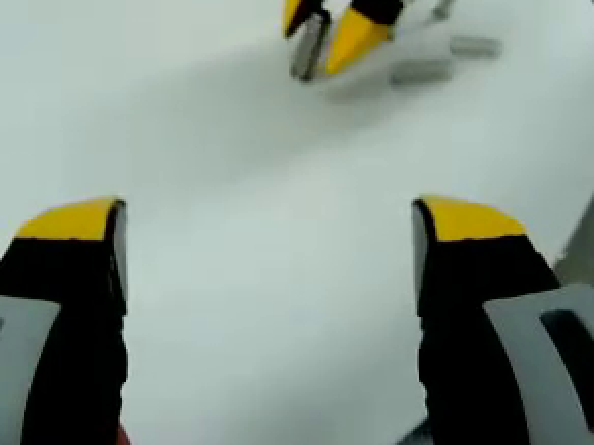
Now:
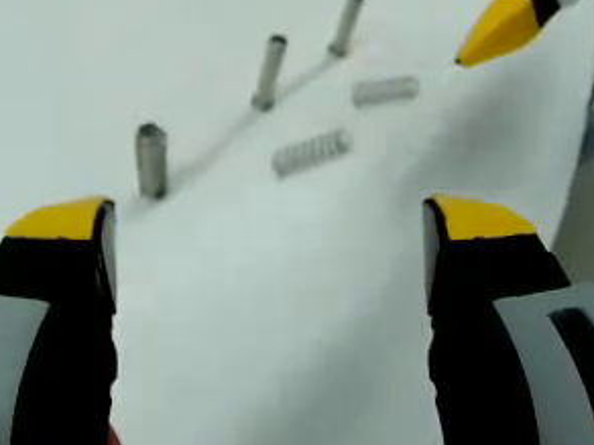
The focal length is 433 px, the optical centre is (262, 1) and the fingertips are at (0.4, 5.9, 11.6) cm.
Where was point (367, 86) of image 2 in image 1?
[463, 39]
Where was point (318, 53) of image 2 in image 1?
[426, 11]
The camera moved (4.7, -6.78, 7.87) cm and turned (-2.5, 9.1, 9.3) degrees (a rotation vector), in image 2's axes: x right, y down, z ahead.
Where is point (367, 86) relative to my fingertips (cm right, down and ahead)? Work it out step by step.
In image 1: (463, 39)
Lens distortion: large, but it mostly cancels out here
Without the rotation = (463, 39) rotated by (2.5, -9.1, -9.3) degrees = (386, -7)
Shift in y = -7 - 86 = -93 px
Pixels from centre = -7 - 1 = -8 px
Depth = (focal length · move down - pixels from centre · move ahead) / shift = (433 · (-6.78) - (-8) · 7.87) / (-93) = (-2935.74 - (-62.96)) / (-93) = -2872.78 / (-93) = 30.9 cm
Right of the camera ≈ 7.8 cm
Down from the camera ≈ 6.3 cm
From the fingertips = (right, down, depth) - fingertips = (7.8, 6.3, 30.9) - (0.4, 5.9, 11.6) = (7.4, 0.4, 19.3) cm
Between the fingers? no
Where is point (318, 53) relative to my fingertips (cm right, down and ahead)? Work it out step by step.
In image 1: (426, 11)
Lens distortion: small
Without the rotation = (426, 11) rotated by (2.5, -9.1, -9.3) degrees = (350, -28)
Shift in y = -28 - 53 = -81 px
Pixels from centre = -28 - 1 = -29 px
Depth = (focal length · move down - pixels from centre · move ahead) / shift = (433 · (-6.78) - (-29) · 7.87) / (-81) = (-2935.74 - (-228.23)) / (-81) = -2707.51 / (-81) = 33.4 cm
Right of the camera = (x - centre x) · depth / focal length = (318 - 262) · 33.4 / 433 = 4.3 cm
Down from the camera = (y - centre y) · depth / focal length = (53 - 1) · 33.4 / 433 = 4.0 cm
From the fingertips = (right, down, depth) - fingertips = (4.3, 4.0, 33.4) - (0.4, 5.9, 11.6) = (3.9, -1.9, 21.8) cm
Between the fingers? no
